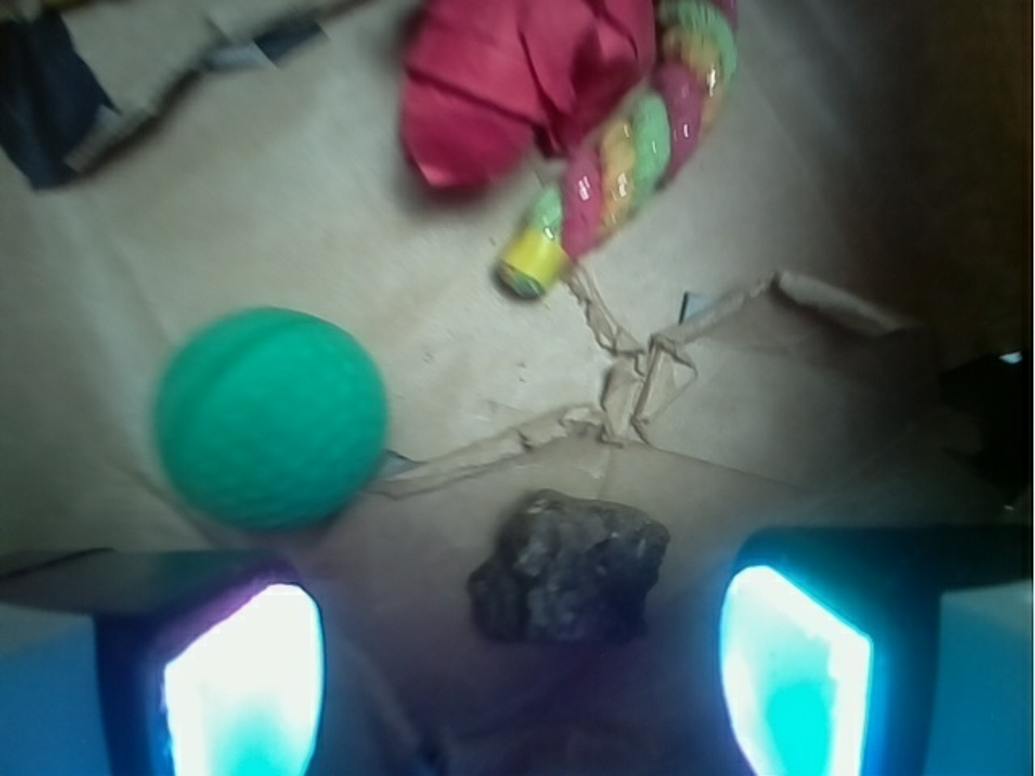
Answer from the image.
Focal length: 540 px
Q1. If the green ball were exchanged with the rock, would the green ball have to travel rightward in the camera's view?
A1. yes

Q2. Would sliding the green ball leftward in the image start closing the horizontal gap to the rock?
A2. no

